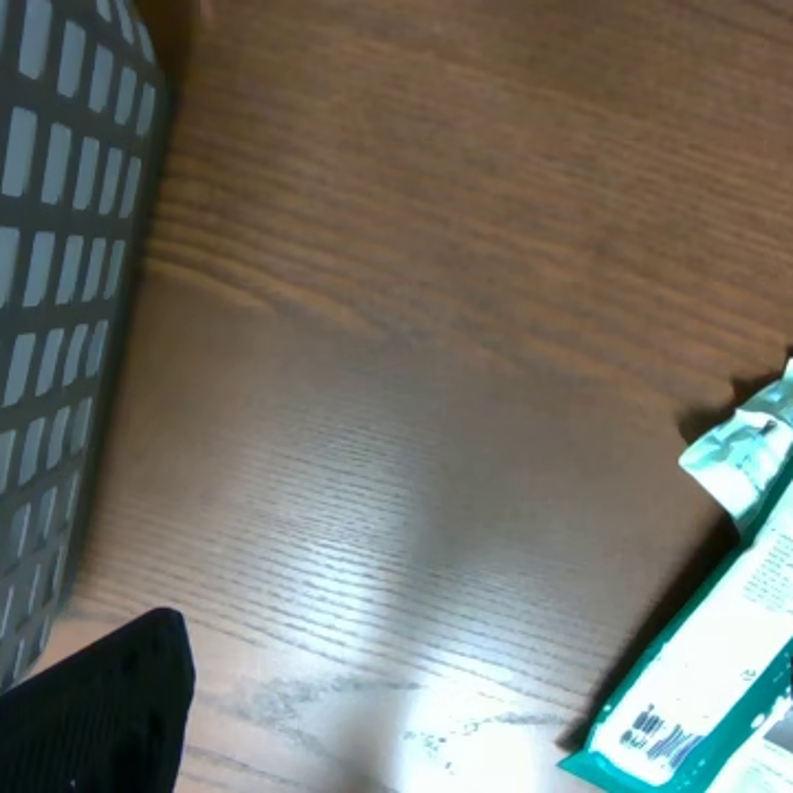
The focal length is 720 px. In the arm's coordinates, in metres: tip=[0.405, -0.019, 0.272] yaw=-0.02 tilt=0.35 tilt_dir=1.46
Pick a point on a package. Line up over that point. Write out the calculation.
Package: pixel (734, 459)
Spot straight below the gripper: (463, 401)
Gap right in the picture ≈ 0.136 m
Gap up in the picture ≈ -0.024 m
Picture right, in the arm's axes = (cos(yaw), sin(yaw)) = (cos(-0.02), sin(-0.02)) = (1.000, -0.020)
Picture up, in the arm's axes = (-sin(yaw), cos(yaw)) = (0.020, 1.000)
Move = gap right · picture right + gap up · picture up = 0.136 · (1.000, -0.020) + (-0.024) · (0.020, 1.000) = (0.136, -0.027) m
Target = tip + move = (0.405, -0.019) + (0.136, -0.027) = (0.541, -0.046) m
Distance to move = √(0.136² + (-0.027)²) = 0.139 m
Already lined up (within 0.02 m)? 0.139 ≥ 0.02, so no
